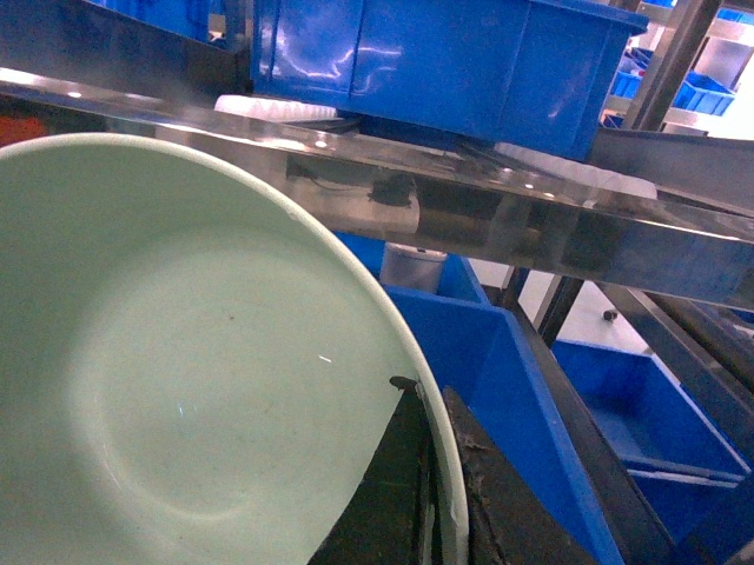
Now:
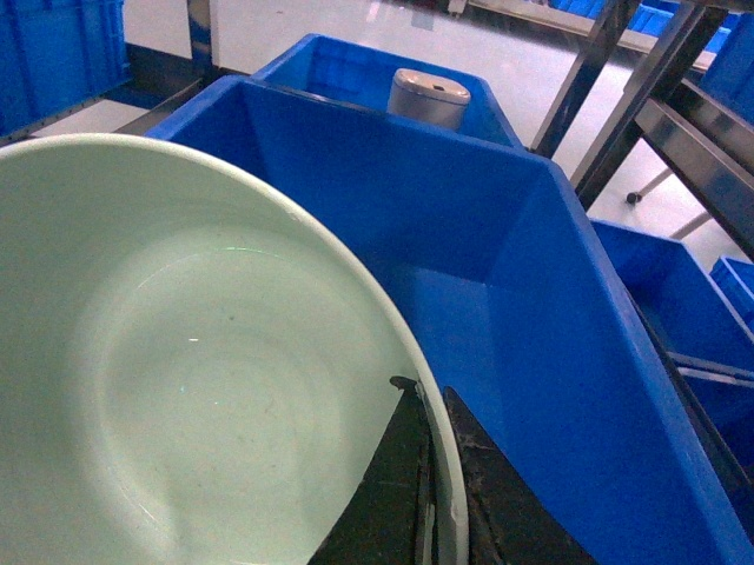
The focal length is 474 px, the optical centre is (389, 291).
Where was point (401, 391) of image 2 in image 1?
on the gripper
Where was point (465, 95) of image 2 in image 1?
[443, 254]
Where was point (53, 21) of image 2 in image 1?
hidden
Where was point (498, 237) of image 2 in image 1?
[475, 370]
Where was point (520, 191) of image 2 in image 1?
[487, 335]
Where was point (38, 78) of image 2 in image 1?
hidden
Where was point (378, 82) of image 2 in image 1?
[373, 246]
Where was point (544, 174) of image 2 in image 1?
[503, 322]
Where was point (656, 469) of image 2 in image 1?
[577, 533]
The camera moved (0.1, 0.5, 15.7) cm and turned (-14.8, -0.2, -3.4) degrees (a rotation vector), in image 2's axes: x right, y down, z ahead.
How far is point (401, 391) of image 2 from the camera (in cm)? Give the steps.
Match in image 1: it moves with the camera, so can't triangulate
Depth ≈ 9.2 cm
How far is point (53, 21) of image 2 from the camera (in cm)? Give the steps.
Match in image 1: hidden, so can't triangulate
Depth ≈ 65.5 cm
